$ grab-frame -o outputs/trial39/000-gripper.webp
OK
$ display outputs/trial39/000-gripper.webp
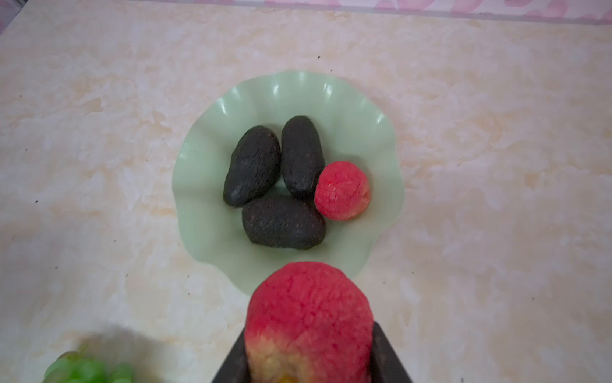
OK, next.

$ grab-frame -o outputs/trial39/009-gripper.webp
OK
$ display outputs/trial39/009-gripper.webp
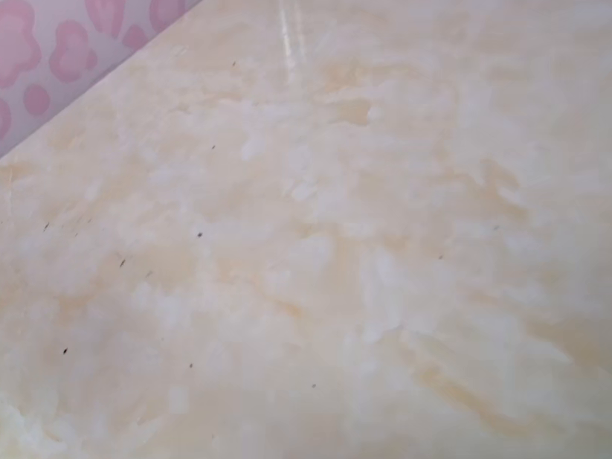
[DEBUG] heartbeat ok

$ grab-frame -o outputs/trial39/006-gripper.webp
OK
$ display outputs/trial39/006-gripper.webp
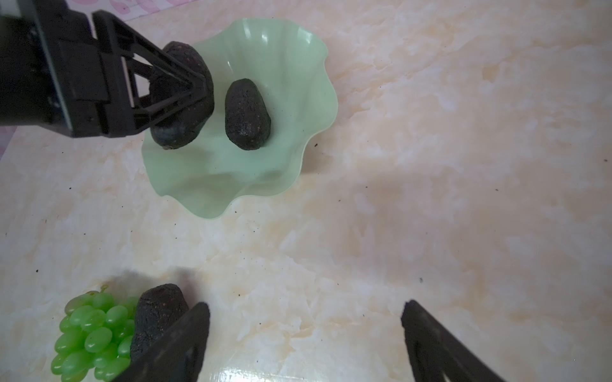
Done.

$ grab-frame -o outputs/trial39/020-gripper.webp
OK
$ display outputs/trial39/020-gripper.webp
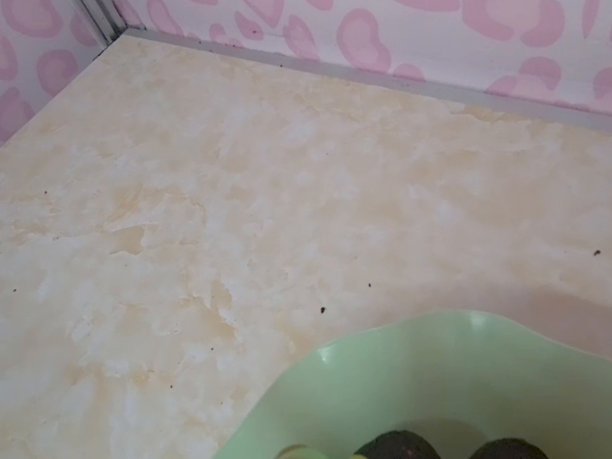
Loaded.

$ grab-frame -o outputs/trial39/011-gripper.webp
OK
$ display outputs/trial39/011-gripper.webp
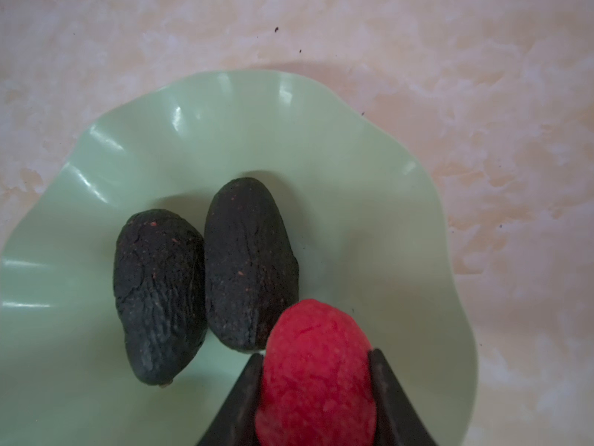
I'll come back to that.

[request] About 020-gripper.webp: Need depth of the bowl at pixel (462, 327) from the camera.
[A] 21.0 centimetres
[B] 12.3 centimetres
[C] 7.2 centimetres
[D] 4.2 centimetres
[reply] A
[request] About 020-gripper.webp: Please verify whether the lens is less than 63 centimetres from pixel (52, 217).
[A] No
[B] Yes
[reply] B
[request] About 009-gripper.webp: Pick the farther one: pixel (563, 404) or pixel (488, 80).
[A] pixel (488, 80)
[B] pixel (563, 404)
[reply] A
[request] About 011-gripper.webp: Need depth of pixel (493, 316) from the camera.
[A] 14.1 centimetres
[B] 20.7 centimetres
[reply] A
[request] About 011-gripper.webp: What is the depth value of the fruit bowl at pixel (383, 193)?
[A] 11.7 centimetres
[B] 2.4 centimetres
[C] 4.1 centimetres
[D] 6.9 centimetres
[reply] A
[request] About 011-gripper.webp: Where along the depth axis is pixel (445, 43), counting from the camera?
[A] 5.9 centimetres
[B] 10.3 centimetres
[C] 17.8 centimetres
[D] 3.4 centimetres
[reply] C
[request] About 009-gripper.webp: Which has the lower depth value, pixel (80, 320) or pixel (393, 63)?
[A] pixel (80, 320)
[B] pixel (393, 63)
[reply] A
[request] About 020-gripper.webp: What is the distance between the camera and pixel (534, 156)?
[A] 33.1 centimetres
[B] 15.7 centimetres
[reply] A
